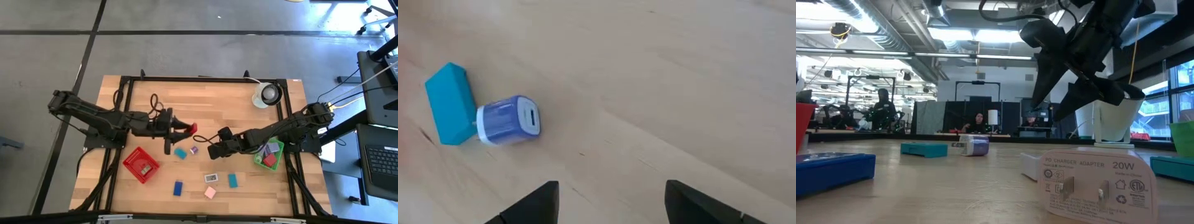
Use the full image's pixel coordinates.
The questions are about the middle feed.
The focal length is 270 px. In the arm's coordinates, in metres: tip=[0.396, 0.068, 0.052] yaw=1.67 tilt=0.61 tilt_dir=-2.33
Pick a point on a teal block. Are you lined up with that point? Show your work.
Teal block: at (449, 104)
Where the gripper would land if lowered straight down: (650, 186)
Error right in the image ≈ -0.162 m
Error up in the image ≈ 0.065 m
Image right, in the arm's axes = (cos(yaw), sin(yaw)) = (cos(1.67), sin(1.67)) = (-0.099, 0.995)
Image up, in the arm's axes = (-sin(yaw), cos(yaw)) = (-0.995, -0.099)
Move = error right × image right + error up × image up = -0.162 × (-0.099, 0.995) + 0.065 × (-0.995, -0.099) = (-0.049, -0.168) m
Target = tip + move = (0.396, 0.068) + (-0.049, -0.168) = (0.347, -0.100) m
Distance to move = √((-0.049)² + (-0.168)²) = 0.175 m
Lined up (within 0.02 m)? 0.175 ≥ 0.02, so no
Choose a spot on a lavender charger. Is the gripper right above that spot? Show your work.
Lavender charger: at (510, 121)
Where the gripper would land if lowered straight down: (650, 186)
Error right in the image ≈ -0.086 m
Error up in the image ≈ 0.043 m
Image right, in the arm's axes = (cos(yaw), sin(yaw)) = (cos(1.67), sin(1.67)) = (-0.099, 0.995)
Image up, in the arm's axes = (-sin(yaw), cos(yaw)) = (-0.995, -0.099)
Move = error right × image right + error up × image up = -0.086 × (-0.099, 0.995) + 0.043 × (-0.995, -0.099) = (-0.034, -0.090) m
Target = tip + move = (0.396, 0.068) + (-0.034, -0.090) = (0.362, -0.022) m
Distance to move = √((-0.034)² + (-0.090)²) = 0.096 m
Lined up (within 0.02 m)? 0.096 ≥ 0.02, so no
